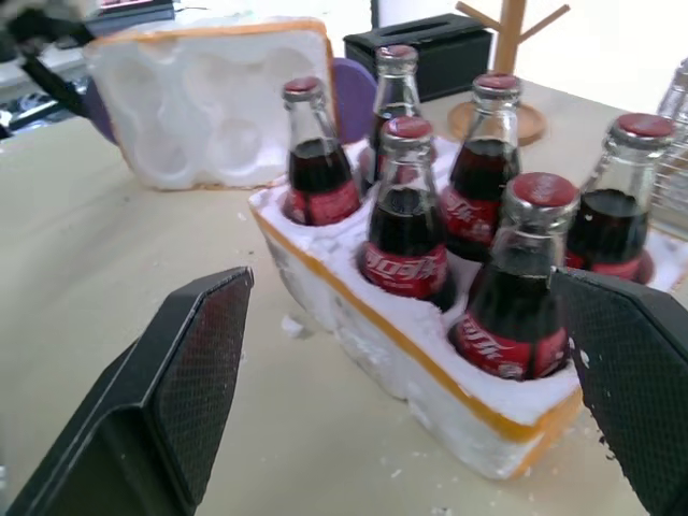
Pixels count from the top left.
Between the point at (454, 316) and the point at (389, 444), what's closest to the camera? Going with the point at (454, 316).
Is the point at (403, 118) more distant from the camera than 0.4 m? no
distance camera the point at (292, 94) About 0.262 m from the camera.
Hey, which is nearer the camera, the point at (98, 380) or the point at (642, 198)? The point at (98, 380), by the look of it.
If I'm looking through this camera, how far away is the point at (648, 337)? Estimated at 0.068 m.
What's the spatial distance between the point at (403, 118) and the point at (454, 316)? The distance is about 0.109 m.
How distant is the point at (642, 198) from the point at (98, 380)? I'd say 0.237 m.
